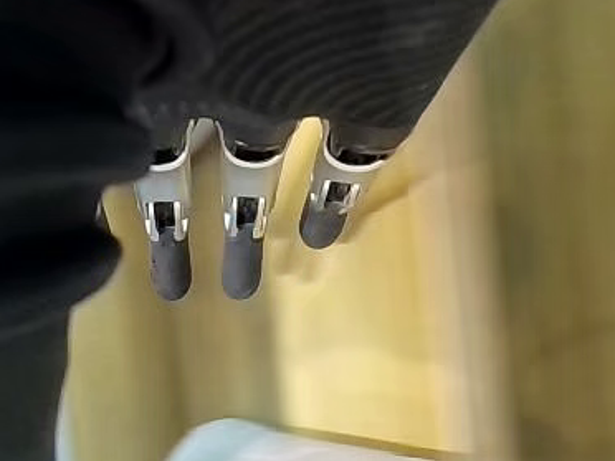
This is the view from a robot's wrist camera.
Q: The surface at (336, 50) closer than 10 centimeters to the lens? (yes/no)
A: yes
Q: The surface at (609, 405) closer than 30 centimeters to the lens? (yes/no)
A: yes
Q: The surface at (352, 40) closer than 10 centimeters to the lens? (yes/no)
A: yes
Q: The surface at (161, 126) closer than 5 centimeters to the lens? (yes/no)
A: no
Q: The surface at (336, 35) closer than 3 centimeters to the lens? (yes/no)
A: no
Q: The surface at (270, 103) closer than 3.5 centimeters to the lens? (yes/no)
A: no
